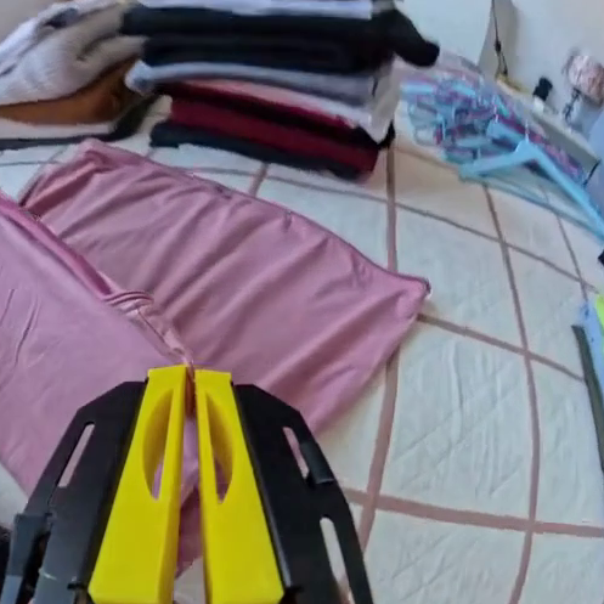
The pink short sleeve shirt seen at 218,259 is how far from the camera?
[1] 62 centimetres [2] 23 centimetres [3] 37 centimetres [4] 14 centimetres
3
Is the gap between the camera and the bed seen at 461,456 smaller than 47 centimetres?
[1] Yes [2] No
1
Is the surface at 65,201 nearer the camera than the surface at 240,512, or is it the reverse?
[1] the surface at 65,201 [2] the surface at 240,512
2
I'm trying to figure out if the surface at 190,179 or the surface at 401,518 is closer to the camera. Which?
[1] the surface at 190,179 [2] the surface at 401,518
2
